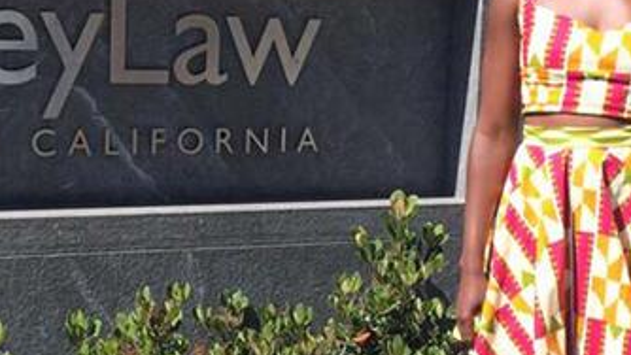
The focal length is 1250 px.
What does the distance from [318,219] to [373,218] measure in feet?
0.70

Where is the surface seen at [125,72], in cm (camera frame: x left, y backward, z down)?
(64, -418, -35)

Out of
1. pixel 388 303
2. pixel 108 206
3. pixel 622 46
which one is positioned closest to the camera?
pixel 622 46

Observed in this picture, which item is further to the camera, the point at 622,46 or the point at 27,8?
the point at 27,8

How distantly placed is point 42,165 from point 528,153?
1.99 meters

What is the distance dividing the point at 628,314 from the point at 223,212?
1944 millimetres

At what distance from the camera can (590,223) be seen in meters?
2.57

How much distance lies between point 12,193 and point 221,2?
0.97 m

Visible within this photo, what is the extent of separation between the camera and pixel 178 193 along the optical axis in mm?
4349

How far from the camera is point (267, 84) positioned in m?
4.40

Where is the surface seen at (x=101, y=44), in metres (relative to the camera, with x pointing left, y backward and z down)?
(0.72, -4.14, -0.45)

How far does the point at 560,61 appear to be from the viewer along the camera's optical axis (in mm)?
2598

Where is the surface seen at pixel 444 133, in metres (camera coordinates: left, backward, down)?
(-0.49, -4.76, -0.17)

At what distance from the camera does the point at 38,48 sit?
404 cm

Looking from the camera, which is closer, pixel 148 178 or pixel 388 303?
pixel 388 303

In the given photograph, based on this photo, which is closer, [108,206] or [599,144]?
[599,144]

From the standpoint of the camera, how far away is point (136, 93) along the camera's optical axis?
13.8 ft

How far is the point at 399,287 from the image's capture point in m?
3.61

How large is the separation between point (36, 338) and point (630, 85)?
2.29 metres

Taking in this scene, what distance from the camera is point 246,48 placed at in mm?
4353

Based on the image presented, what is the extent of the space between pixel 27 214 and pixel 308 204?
1.01 metres

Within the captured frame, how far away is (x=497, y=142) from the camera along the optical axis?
2.72m

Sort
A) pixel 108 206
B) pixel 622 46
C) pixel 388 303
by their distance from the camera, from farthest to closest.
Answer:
pixel 108 206 → pixel 388 303 → pixel 622 46
